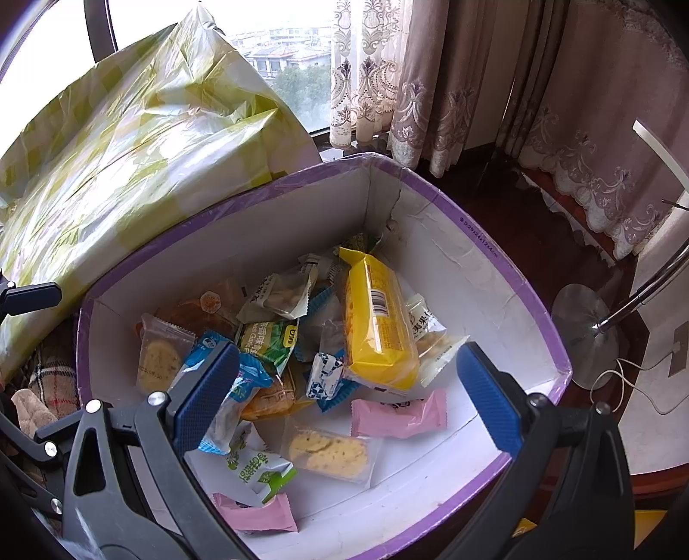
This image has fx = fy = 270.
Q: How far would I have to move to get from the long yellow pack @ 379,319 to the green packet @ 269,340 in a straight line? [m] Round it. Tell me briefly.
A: I get 0.09 metres.
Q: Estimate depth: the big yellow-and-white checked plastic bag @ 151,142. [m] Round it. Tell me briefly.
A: Around 0.21 metres.
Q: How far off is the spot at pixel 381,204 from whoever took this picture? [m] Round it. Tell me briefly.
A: I'd estimate 0.25 metres.
